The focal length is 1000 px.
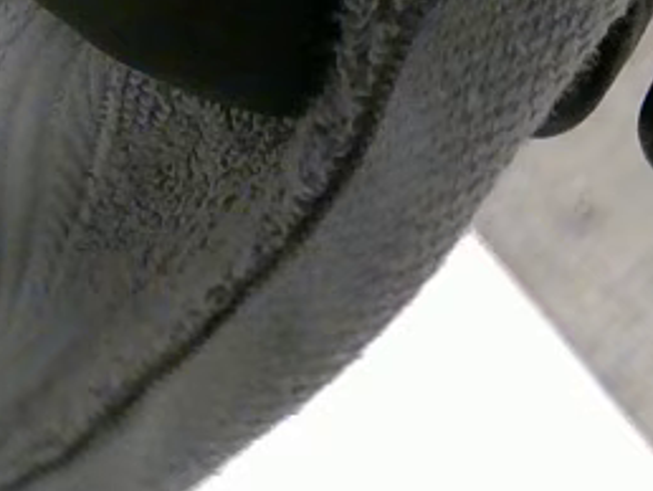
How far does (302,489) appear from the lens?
48.0 centimetres

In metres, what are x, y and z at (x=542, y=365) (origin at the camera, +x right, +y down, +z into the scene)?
(0.148, 0.081, 0.673)

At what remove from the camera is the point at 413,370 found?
1.922 feet

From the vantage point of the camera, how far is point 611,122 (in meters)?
0.66

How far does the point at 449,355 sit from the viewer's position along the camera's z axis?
616mm

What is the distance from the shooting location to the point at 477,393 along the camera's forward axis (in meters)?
0.61

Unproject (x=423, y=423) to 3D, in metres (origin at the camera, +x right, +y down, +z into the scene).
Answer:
(0.055, 0.099, 0.561)

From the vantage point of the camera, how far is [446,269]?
675mm

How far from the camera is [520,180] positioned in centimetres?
71.0

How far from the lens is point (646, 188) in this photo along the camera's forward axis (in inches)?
25.88

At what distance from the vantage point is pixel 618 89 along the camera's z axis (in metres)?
0.66
